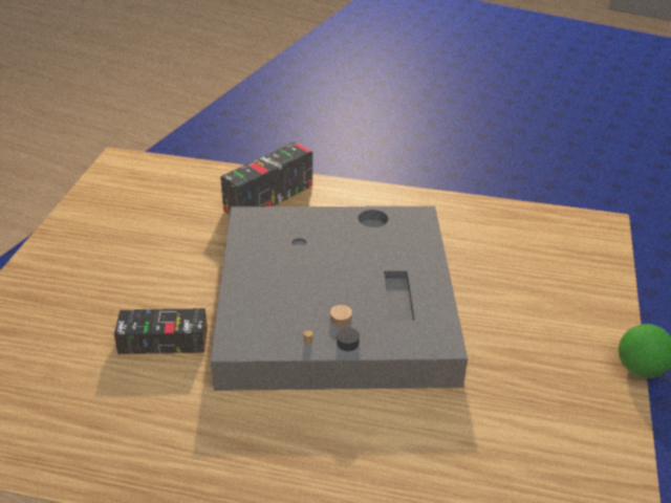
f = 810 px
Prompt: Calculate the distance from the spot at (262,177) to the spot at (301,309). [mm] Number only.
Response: 190

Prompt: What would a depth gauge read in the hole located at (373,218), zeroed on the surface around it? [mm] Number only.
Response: 12

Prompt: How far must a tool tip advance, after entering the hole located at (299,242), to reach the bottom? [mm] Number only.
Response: 3

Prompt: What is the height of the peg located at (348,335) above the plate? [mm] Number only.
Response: 9

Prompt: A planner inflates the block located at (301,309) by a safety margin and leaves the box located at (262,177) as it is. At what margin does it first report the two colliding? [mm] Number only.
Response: 16

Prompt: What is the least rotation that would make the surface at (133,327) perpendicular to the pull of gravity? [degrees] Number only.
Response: 1

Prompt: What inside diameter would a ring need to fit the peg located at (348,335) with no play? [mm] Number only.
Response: 18

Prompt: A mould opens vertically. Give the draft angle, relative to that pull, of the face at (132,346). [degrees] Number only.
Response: 0

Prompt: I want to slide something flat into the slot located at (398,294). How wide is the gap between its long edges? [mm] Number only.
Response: 21

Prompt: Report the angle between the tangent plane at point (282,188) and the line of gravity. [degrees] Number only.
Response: 0

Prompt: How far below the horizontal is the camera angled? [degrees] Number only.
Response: 38

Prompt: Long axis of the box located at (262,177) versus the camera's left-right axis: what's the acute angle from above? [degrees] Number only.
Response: 44

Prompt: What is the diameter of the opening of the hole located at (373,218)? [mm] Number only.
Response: 29

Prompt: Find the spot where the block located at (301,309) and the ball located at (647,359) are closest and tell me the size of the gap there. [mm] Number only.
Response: 125

